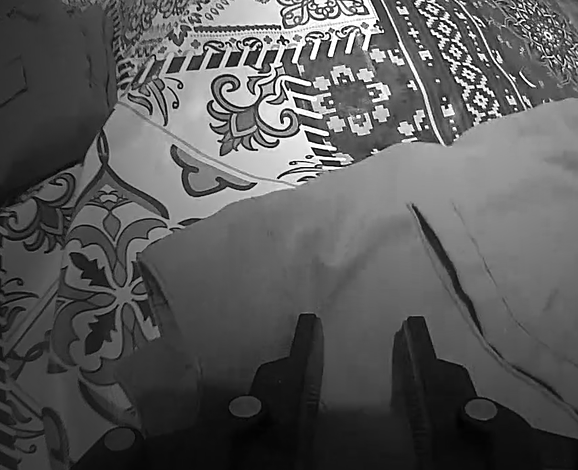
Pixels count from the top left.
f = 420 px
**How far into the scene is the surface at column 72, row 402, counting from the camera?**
about 11.9 centimetres

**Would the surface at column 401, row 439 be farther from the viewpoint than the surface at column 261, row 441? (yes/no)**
yes

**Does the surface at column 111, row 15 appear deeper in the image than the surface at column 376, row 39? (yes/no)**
yes

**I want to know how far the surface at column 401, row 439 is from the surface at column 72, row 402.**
about 10.7 centimetres

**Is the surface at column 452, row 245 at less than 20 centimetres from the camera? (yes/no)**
yes

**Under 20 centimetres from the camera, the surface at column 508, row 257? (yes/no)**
yes

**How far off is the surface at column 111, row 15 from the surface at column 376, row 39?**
about 20.7 centimetres

